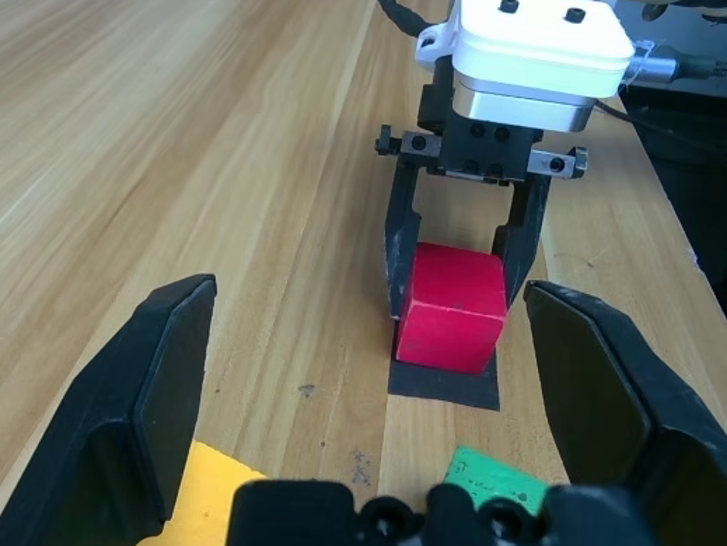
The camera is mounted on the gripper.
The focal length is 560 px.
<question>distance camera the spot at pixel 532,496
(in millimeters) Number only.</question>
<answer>181</answer>
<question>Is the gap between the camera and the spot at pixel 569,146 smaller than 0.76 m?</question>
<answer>yes</answer>
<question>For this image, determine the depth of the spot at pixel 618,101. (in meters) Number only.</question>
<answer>0.476</answer>
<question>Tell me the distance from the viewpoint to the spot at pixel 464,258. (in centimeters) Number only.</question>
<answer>26.3</answer>
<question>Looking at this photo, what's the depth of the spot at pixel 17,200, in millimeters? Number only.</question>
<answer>325</answer>
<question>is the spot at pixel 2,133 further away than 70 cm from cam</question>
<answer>no</answer>
